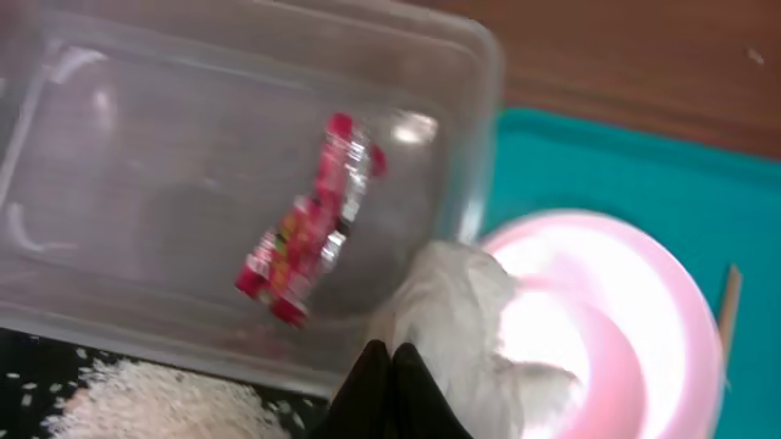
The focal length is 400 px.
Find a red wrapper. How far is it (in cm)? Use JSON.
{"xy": [306, 220], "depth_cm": 23.9}
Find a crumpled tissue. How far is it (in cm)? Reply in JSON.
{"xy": [470, 318], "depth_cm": 10.3}
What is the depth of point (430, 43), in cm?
19.9
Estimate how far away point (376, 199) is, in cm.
28.3
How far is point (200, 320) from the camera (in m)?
0.267
